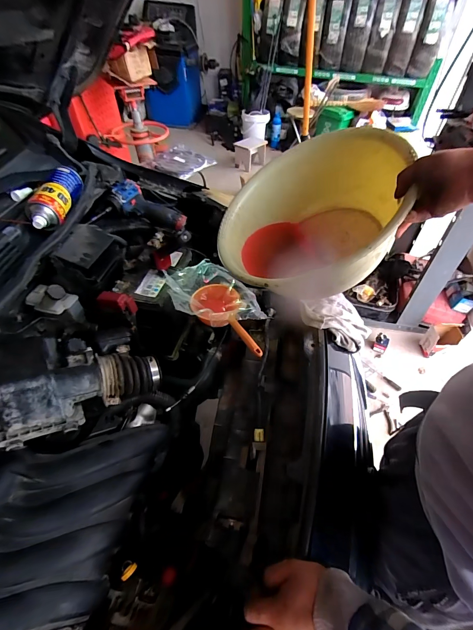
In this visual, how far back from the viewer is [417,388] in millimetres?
1443

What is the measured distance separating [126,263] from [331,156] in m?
0.534

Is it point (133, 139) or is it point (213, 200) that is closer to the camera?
point (213, 200)

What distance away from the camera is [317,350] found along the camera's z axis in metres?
0.618

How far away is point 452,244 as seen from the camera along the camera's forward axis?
138.3 cm

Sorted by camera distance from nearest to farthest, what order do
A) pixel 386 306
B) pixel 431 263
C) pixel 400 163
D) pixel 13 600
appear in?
pixel 13 600, pixel 400 163, pixel 431 263, pixel 386 306

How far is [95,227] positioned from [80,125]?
5.075 ft

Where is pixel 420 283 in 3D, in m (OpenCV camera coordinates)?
(0.947, -0.149, 1.512)

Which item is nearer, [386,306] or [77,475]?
[77,475]

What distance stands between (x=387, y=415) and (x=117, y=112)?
2564 millimetres

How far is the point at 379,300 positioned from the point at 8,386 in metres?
1.695

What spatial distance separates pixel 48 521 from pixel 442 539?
1.749 feet

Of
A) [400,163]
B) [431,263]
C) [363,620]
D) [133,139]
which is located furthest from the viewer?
[133,139]

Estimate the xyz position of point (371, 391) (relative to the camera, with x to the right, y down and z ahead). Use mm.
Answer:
(679, 393, 1421)

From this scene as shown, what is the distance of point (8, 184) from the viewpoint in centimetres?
73.9

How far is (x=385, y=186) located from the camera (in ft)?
1.933

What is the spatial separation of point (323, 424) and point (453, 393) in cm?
22.7

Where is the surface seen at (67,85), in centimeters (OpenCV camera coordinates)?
(-40.1, -53.9, 80.9)

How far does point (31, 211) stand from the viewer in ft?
2.163

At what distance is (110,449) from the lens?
1.671 feet

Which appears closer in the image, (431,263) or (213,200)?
(213,200)

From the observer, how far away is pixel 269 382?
2.126ft

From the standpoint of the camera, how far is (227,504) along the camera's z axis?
50.3 centimetres
